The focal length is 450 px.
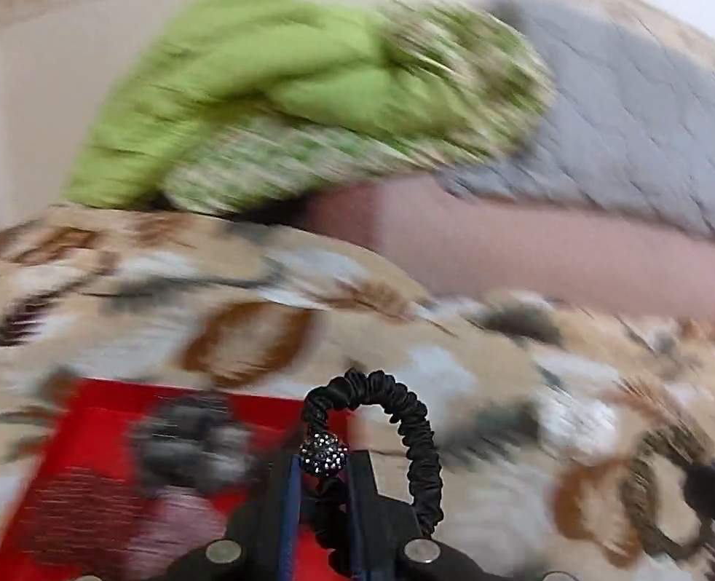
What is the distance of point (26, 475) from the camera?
0.857 ft

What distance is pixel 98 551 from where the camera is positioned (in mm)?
206

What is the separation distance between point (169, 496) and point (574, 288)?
570 mm

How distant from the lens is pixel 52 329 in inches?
16.76

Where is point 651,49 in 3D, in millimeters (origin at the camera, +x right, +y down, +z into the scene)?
(528, -449, 590)

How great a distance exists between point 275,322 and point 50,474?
0.853 feet

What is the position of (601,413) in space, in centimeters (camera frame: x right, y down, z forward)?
(23.3, 10.9, 36.8)

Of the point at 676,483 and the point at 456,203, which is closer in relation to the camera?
the point at 676,483

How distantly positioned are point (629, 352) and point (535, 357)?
0.164 m

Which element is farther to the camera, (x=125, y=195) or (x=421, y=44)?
(x=125, y=195)

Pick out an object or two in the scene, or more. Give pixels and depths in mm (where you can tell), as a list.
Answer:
- red box [90, 428]: 320 mm
- dark sparkly bead [323, 459]
- black scrunchie [389, 435]

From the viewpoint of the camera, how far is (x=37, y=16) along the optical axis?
2.205 feet

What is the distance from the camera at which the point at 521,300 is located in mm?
574

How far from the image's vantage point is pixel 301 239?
0.572 m

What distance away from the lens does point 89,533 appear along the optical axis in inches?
8.31

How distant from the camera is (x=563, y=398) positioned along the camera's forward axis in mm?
390

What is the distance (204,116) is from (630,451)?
0.699 metres

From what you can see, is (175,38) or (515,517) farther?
(175,38)
